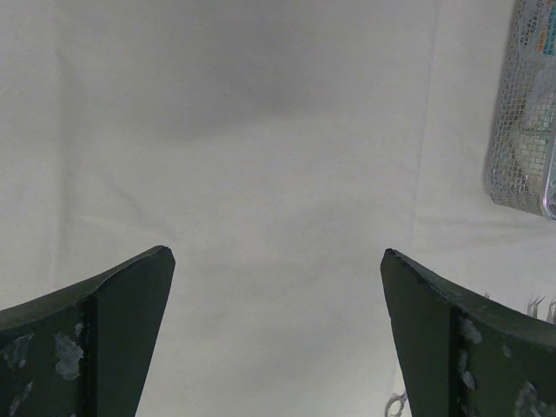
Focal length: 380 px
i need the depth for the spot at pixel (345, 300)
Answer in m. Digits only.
0.339
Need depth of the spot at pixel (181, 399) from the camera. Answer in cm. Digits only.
30.3
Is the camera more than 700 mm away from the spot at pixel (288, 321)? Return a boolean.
False
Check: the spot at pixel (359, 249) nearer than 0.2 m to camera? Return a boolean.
False
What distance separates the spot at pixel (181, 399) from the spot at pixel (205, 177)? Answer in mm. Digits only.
181
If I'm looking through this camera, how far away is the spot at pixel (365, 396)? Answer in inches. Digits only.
14.7
